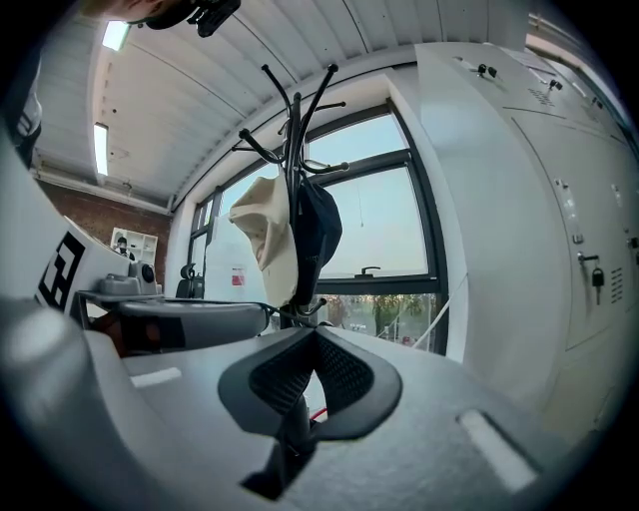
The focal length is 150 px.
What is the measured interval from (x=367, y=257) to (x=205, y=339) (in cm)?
92.2

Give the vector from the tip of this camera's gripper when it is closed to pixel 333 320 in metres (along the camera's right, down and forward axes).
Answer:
(0.123, 0.426, 0.892)

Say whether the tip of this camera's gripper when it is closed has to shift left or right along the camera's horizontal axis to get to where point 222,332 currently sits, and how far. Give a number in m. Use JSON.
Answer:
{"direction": "left", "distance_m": 0.058}

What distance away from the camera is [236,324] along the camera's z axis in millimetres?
93

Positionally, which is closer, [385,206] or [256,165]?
[385,206]

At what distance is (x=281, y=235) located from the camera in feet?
0.760

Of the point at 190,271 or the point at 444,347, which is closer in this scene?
the point at 444,347

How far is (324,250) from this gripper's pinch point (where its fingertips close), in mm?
176

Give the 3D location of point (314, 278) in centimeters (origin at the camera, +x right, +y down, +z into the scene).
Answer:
(-0.6, 4.4, 24.8)

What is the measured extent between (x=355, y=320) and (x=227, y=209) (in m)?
2.130

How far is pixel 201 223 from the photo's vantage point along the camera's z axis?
237.1cm

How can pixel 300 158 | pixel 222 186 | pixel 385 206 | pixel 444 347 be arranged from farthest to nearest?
1. pixel 222 186
2. pixel 385 206
3. pixel 444 347
4. pixel 300 158

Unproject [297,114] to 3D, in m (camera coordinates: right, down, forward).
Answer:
(-0.058, -0.393, 0.336)

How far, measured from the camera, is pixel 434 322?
0.447m

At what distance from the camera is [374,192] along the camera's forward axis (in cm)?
93.6

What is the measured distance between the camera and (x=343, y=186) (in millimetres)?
1047

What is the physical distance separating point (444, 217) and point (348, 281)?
644 mm

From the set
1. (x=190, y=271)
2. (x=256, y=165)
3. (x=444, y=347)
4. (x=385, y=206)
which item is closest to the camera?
(x=444, y=347)

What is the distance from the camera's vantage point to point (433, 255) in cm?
69.6

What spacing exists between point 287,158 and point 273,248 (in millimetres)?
215

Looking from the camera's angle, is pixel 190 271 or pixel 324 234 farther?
pixel 190 271

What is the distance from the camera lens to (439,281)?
2.163 ft

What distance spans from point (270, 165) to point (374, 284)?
1.692 meters

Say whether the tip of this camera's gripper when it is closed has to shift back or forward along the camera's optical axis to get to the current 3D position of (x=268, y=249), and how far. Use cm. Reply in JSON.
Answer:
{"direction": "forward", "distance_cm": 12.9}

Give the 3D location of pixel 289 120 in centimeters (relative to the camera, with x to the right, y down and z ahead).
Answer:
(-7.7, -36.0, 32.8)

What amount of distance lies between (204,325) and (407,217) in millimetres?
1010

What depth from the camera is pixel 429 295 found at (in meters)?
0.736
